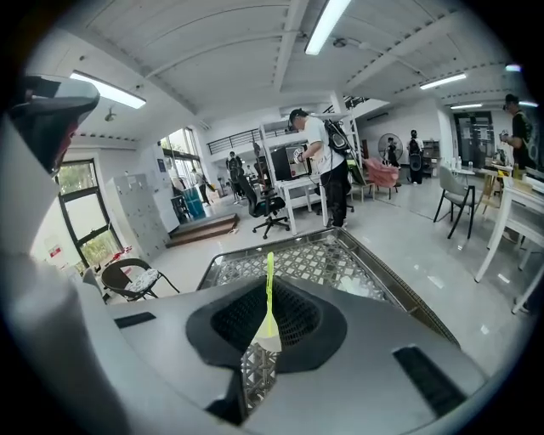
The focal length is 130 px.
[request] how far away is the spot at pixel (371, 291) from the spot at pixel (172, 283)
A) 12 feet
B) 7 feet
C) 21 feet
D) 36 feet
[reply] B)
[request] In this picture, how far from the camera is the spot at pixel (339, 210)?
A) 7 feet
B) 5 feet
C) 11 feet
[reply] B)
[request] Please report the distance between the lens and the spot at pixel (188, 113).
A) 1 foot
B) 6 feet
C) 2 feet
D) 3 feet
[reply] B)
